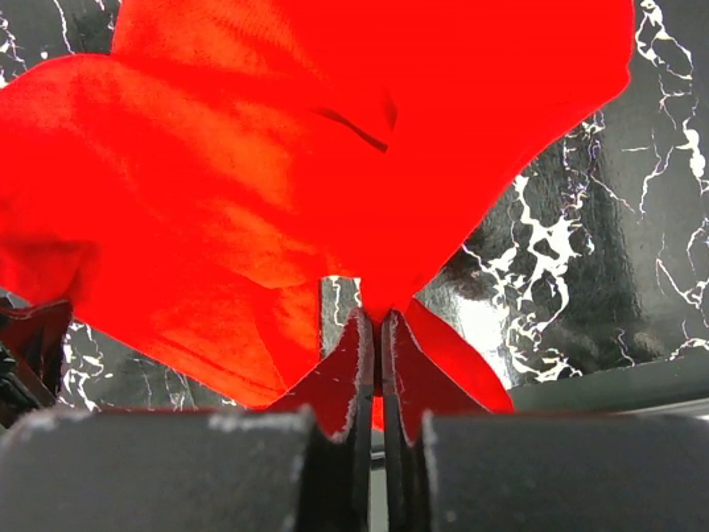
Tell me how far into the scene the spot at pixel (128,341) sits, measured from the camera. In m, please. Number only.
0.378
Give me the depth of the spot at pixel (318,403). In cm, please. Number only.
8.4
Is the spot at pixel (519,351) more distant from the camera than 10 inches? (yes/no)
yes
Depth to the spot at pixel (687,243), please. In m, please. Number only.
0.305
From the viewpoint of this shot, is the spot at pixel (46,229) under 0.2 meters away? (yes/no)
no
